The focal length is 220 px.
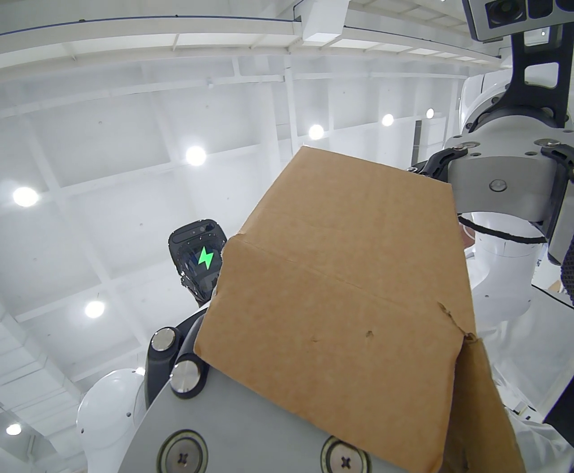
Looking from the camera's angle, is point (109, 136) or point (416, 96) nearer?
point (109, 136)

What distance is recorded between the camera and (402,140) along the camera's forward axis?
16.115 ft

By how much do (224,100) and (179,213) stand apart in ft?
6.36

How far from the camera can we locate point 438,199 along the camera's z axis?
0.09 m

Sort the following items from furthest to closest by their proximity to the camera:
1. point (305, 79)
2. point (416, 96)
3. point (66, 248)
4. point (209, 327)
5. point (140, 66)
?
point (416, 96) > point (305, 79) > point (66, 248) > point (140, 66) > point (209, 327)

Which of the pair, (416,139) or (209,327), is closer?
(209,327)

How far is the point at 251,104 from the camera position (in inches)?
134.79

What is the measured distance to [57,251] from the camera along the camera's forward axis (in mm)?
3085

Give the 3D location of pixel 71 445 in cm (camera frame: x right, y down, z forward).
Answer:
(-382.6, 416.7, 373.2)

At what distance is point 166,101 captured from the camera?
2972mm

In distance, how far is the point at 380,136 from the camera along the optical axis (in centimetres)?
462.1

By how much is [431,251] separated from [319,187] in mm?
49

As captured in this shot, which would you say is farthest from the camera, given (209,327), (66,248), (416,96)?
(416,96)

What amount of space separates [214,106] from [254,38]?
107.9cm

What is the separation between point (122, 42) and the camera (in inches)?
90.52

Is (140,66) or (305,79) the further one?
(305,79)

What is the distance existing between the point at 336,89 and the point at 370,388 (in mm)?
4825

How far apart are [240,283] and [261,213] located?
27 mm

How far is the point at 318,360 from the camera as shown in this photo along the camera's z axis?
0.05 metres

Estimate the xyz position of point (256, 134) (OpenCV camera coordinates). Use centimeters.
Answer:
(-26.0, -163.6, 362.6)

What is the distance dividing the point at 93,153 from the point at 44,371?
3.62 metres

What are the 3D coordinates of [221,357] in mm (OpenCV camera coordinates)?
(-13, 34, 58)

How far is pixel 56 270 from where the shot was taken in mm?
3164
